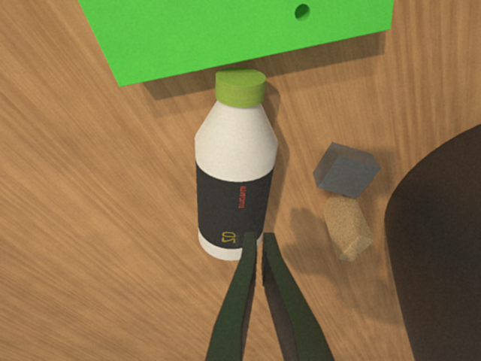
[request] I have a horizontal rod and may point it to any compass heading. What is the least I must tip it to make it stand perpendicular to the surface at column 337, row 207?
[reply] Approx. 0°.
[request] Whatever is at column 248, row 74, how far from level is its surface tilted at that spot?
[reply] Approx. 90°.
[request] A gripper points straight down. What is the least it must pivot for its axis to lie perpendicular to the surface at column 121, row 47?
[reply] Approx. 0°.
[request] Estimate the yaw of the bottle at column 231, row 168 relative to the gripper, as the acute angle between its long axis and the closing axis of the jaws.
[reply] Approx. 87°.
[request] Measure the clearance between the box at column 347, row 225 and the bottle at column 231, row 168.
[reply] Approx. 5.9 cm.
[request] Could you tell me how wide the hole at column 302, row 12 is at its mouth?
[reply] Approx. 0.8 cm.
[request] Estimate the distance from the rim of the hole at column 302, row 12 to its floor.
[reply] Approx. 0.9 cm.
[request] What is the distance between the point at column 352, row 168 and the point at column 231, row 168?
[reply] Approx. 10.5 cm.
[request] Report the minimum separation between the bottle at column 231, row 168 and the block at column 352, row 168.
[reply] Approx. 4.2 cm.
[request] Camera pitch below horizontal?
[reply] Approx. 50°.
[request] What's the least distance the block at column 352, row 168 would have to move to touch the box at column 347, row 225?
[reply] Approx. 0.6 cm.
